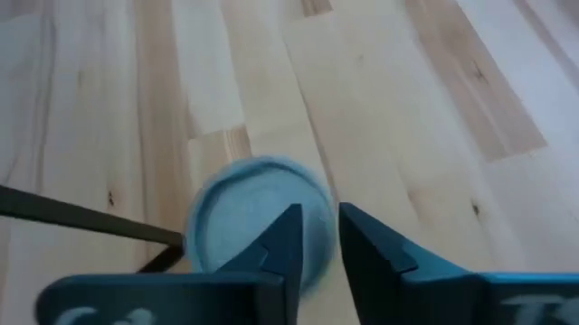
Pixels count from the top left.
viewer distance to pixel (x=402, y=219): 16.9 centimetres.
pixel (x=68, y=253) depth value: 18.9 centimetres.
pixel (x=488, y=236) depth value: 16.0 centimetres.
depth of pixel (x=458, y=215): 16.6 centimetres.
